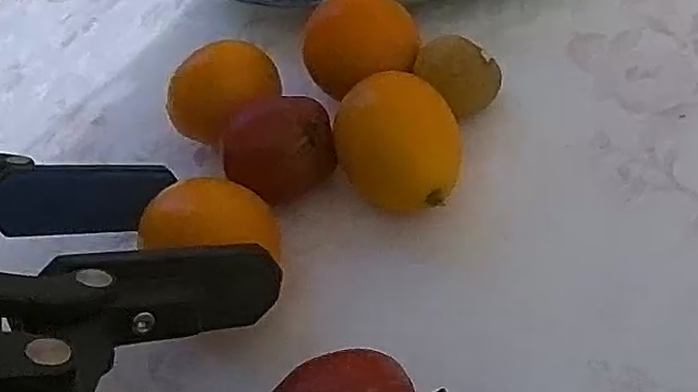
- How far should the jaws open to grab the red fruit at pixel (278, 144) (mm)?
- 30 mm
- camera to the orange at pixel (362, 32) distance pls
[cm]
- 17.8 cm
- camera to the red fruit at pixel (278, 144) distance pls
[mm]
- 167 mm
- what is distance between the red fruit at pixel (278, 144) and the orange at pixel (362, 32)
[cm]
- 4.1 cm
